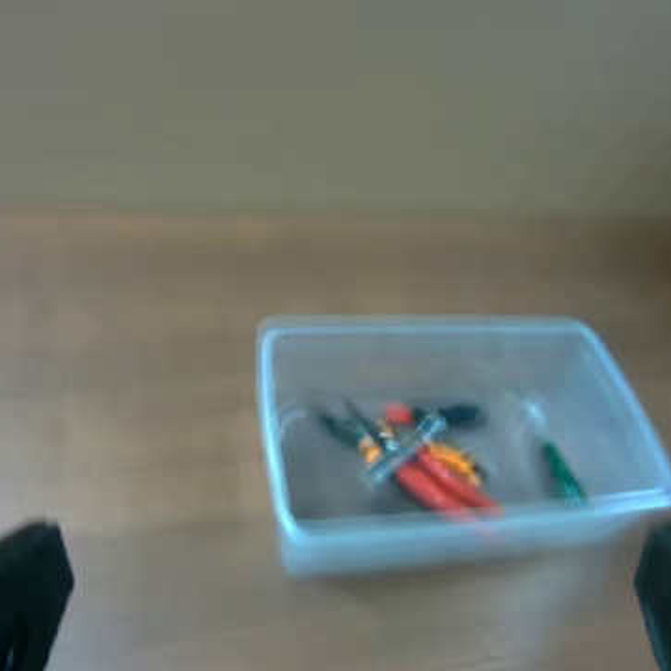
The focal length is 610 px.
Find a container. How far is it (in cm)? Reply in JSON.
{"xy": [528, 366], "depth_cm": 59.2}
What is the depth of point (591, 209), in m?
0.86
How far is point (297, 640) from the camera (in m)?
0.43
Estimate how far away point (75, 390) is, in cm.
51.8
